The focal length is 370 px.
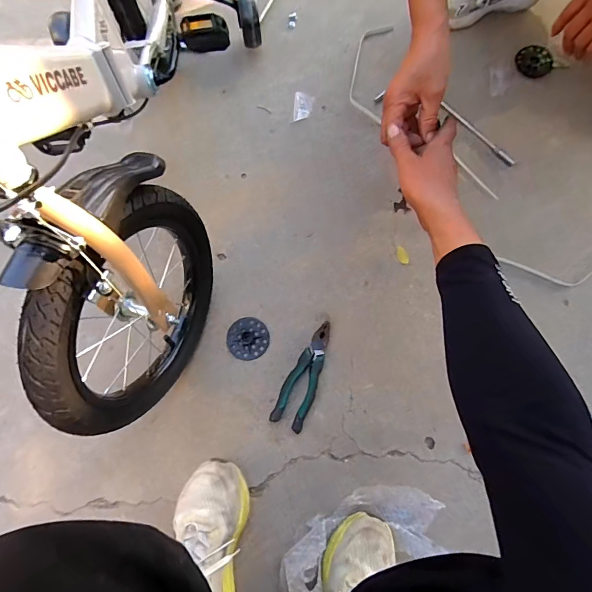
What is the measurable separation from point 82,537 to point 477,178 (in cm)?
79.6

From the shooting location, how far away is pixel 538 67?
0.705 m

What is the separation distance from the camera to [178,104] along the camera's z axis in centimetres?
75.3

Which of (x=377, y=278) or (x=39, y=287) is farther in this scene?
(x=377, y=278)

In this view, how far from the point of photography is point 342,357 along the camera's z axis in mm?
651

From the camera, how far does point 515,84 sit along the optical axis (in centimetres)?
71.2

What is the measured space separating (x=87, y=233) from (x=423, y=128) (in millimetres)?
394

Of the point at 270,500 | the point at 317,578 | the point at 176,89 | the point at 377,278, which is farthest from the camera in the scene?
the point at 176,89

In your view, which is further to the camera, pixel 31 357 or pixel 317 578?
pixel 317 578

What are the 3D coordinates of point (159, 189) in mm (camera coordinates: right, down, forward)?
(-174, -135, 468)

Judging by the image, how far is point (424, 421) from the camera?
2.085 ft

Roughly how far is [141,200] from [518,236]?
64.5 cm

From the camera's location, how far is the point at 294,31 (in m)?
0.793

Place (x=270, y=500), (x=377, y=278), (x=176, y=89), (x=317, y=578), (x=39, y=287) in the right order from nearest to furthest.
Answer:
(x=39, y=287) < (x=317, y=578) < (x=270, y=500) < (x=377, y=278) < (x=176, y=89)

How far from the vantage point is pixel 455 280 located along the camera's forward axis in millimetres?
372

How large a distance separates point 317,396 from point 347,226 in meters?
0.322

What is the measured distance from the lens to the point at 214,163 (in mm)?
739

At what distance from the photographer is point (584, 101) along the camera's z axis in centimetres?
69.9

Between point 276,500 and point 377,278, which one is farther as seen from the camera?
point 377,278

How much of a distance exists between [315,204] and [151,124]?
0.361m

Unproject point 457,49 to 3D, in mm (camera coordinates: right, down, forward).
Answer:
(333, -507, 760)

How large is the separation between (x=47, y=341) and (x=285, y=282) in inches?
15.70

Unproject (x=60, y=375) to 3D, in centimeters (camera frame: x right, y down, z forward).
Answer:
(-24.4, 8.3, 38.3)
